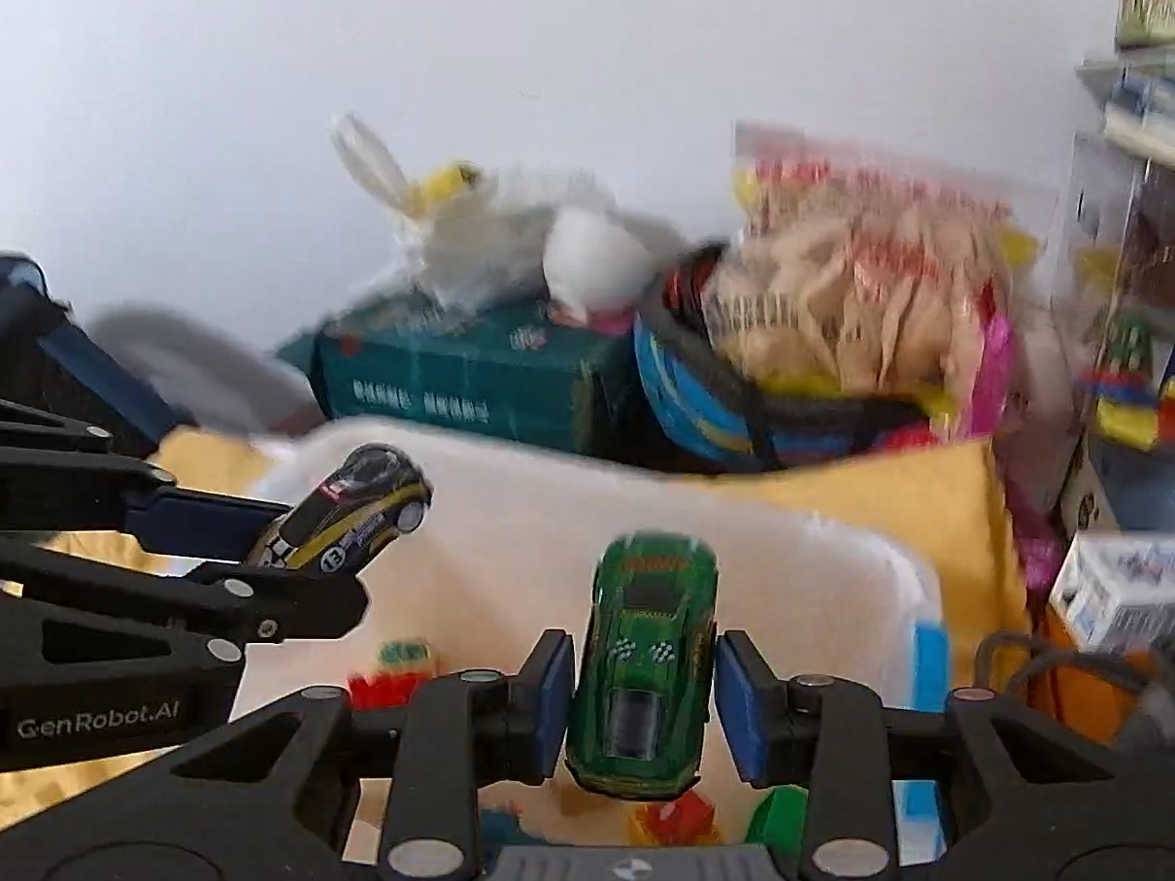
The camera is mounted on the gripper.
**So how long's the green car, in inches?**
~2.0 in.

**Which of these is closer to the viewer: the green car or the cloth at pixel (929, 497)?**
The green car.

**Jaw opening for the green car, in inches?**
~0.9 in.

